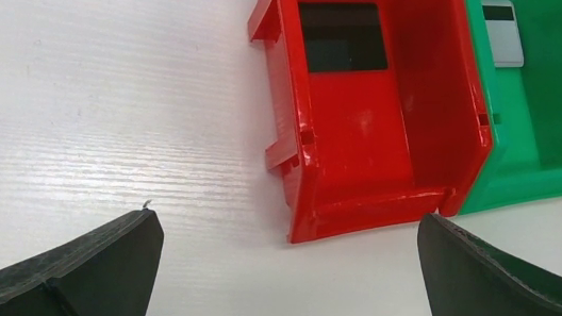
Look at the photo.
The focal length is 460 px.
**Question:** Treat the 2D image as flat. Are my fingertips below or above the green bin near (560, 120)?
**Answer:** below

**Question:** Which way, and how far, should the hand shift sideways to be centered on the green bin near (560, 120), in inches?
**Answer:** right by 8.0 inches

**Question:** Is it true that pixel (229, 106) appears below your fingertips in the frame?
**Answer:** no

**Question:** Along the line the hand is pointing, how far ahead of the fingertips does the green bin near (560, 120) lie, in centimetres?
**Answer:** 17.5 centimetres

